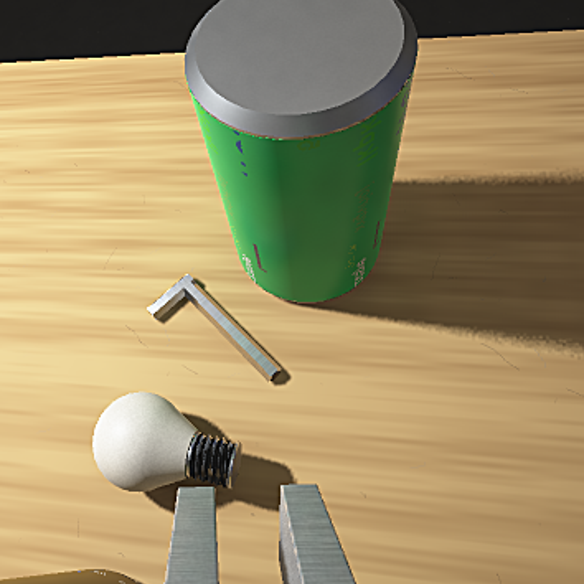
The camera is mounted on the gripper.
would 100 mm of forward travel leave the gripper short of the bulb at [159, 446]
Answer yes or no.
No.
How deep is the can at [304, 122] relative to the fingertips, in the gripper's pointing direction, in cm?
About 3.2 cm.
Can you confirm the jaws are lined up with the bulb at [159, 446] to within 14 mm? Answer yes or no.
No.
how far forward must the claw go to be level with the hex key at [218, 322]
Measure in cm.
Close to 11.3 cm.
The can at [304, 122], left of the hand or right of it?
I'm going with right.
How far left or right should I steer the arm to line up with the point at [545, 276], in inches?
Estimate: 5.3 in to the right.
